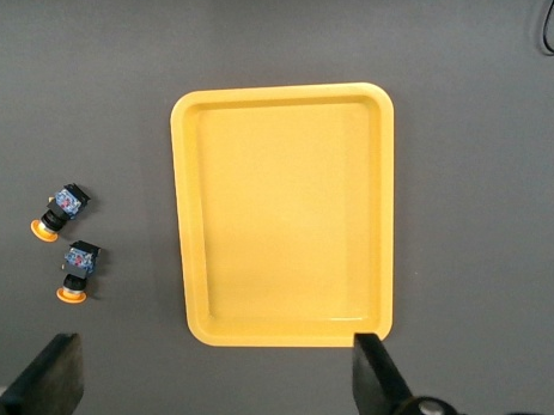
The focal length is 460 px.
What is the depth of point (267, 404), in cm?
65.7
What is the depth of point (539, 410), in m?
0.611
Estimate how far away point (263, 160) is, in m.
0.589
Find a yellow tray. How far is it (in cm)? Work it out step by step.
Pixel: (285, 168)
Edges: (282, 87), (282, 345)
Size in pixels = 345 − 87 = 258 px
True size ≈ 33.2 cm
Depth = focal length × true size / size in pixels = 460 × 33.2 / 258 = 59.2 cm
